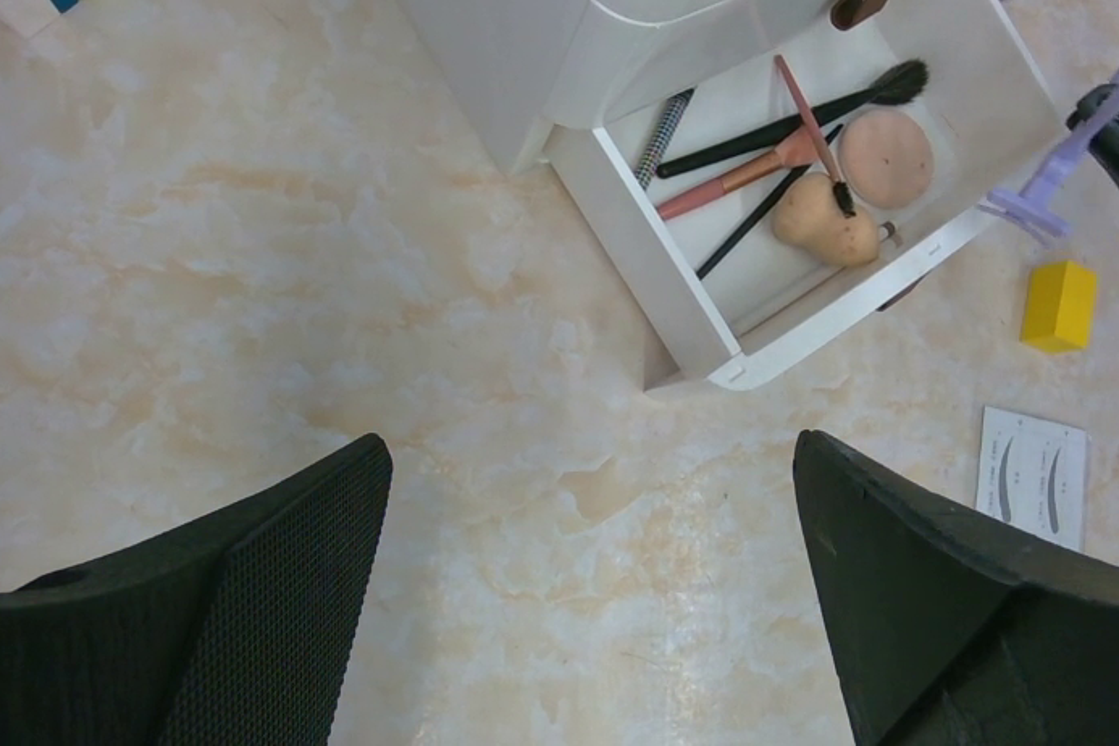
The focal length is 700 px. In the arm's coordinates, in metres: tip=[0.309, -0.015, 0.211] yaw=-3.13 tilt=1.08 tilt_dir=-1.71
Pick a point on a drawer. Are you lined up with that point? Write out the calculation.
Drawer: at (1005, 131)
Going straight down, the gripper lands at: (481, 472)
Error right in the image: about 0.281 m
Error up in the image: about 0.190 m
Image right, in the arm's axes = (cos(yaw), sin(yaw)) = (cos(-3.13), sin(-3.13)) = (-1.000, -0.012)
Image up, in the arm's axes = (-sin(yaw), cos(yaw)) = (0.012, -1.000)
Move = error right * image right + error up * image up = 0.281 * (-1.000, -0.012) + 0.190 * (0.012, -1.000) = (-0.279, -0.193) m
New position = tip + move = (0.309, -0.015) + (-0.279, -0.193) = (0.030, -0.208) m
Length of the move = sqrt((-0.279)^2 + (-0.193)^2) = 0.339 m
Lined up (within 0.02 m)? 0.339 >= 0.02, so no
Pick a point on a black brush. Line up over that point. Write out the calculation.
Black brush: at (900, 83)
Going straight down, the gripper lands at: (481, 472)
Error right in the image: about 0.225 m
Error up in the image: about 0.218 m
Image right, in the arm's axes = (cos(yaw), sin(yaw)) = (cos(-3.13), sin(-3.13)) = (-1.000, -0.012)
Image up, in the arm's axes = (-sin(yaw), cos(yaw)) = (0.012, -1.000)
Move = error right * image right + error up * image up = 0.225 * (-1.000, -0.012) + 0.218 * (0.012, -1.000) = (-0.222, -0.221) m
New position = tip + move = (0.309, -0.015) + (-0.222, -0.221) = (0.087, -0.236) m
Length of the move = sqrt((-0.222)^2 + (-0.221)^2) = 0.313 m
Already lined up (within 0.02 m)? 0.313 >= 0.02, so no
